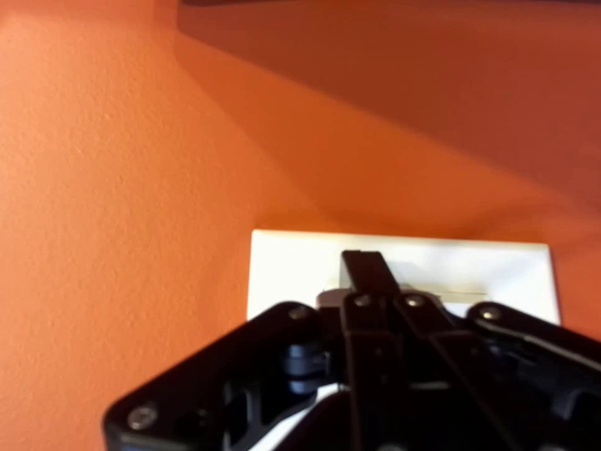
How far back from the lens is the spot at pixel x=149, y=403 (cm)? 8.7 cm
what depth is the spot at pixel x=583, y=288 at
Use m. 0.192 m
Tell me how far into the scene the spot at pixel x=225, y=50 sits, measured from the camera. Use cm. 21.6 cm
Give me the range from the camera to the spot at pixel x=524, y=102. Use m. 0.217 m
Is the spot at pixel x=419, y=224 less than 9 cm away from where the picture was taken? nope
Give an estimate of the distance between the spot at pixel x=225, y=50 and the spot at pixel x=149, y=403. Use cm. 17.4 cm
